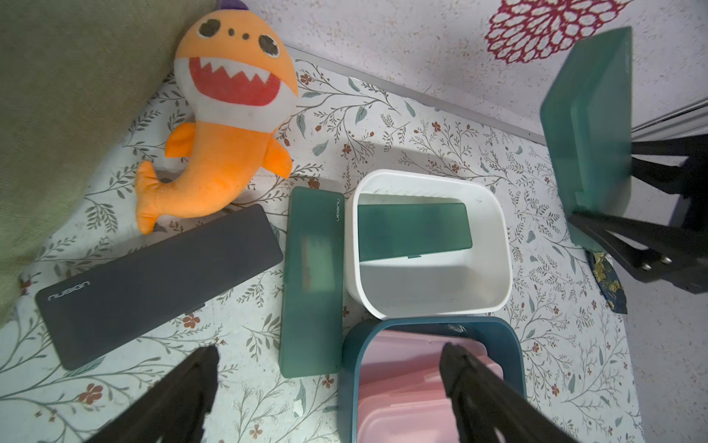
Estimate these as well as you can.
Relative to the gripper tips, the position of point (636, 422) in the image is lower.
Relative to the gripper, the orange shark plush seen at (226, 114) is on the left.
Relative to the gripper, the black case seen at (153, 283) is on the left.
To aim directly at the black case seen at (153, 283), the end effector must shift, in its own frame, down.
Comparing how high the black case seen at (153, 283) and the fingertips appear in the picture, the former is higher.
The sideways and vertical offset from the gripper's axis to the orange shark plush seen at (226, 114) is 3.9 inches left and 2.6 inches up.
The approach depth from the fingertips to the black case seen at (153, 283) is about 4.6 inches.
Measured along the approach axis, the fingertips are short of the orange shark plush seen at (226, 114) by 7.0 inches.
